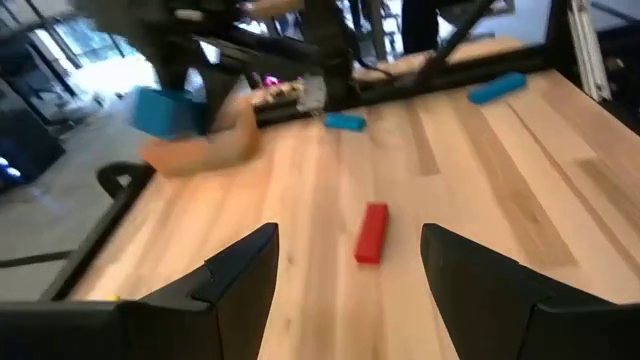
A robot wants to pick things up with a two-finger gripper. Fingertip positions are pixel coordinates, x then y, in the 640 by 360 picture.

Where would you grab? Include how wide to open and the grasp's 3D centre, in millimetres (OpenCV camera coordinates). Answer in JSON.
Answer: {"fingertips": [[353, 233], [394, 236]], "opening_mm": 47, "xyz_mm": [57, 58, 364]}

